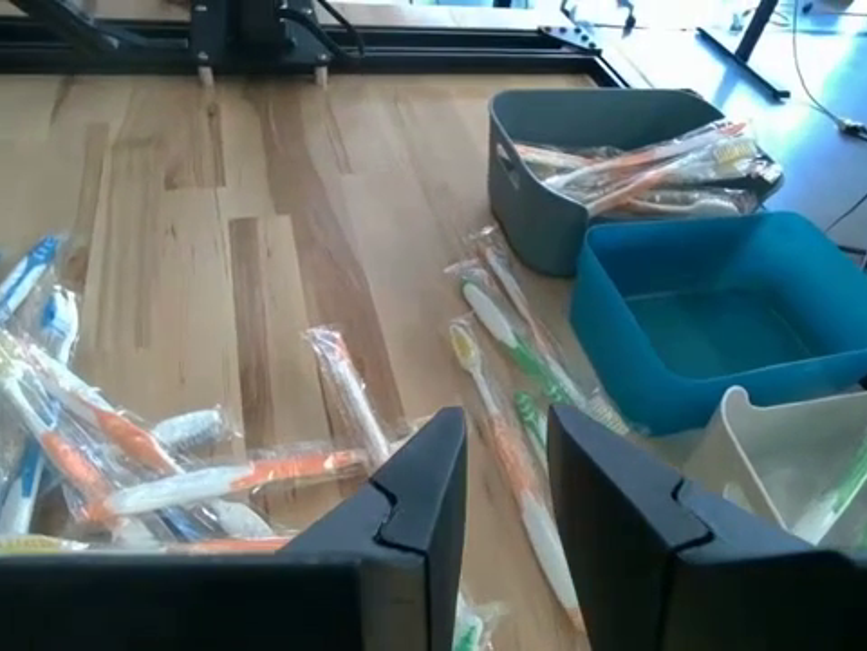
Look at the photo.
Input: Quick check: width of the blue bin at 723,304?
Output: approximately 19 centimetres
Input: distance from camera to the grey bin at 578,116?
Output: approximately 48 centimetres
